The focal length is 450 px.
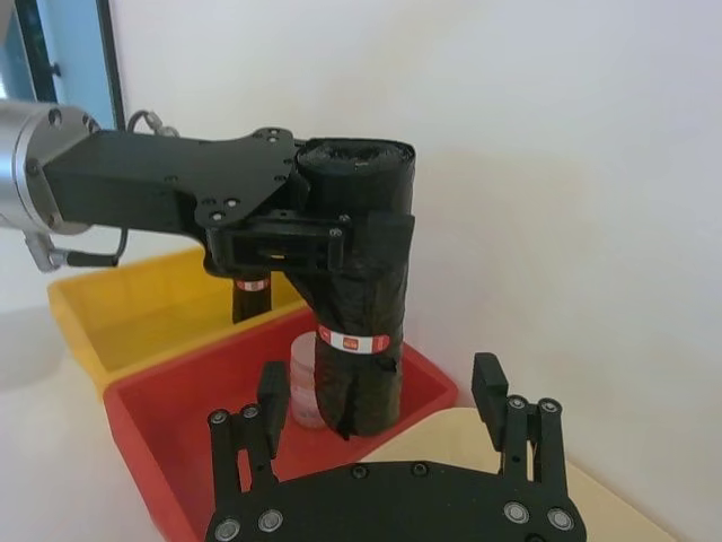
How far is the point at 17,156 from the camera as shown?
164 mm

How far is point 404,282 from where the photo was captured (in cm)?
19.9

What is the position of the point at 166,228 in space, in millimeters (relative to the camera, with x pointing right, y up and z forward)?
(-81, 18, 182)

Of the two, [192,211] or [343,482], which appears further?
[192,211]

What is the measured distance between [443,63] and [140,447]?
349 millimetres

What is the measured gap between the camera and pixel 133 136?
0.655ft

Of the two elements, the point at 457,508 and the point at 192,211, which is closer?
the point at 457,508

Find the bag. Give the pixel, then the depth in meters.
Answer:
[359,306], 0.193 meters

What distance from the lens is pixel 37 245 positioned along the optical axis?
211mm

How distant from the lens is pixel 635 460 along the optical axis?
0.969 feet

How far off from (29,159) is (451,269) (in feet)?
0.955

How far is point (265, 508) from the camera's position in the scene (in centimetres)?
10.1

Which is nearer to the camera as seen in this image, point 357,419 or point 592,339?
point 357,419

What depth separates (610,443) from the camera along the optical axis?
12.05 inches

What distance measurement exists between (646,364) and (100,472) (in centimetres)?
41.2

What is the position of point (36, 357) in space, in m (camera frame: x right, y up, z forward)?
(-0.334, -0.088, 0.449)

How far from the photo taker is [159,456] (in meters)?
0.371

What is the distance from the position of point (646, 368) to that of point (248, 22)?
50.3 cm
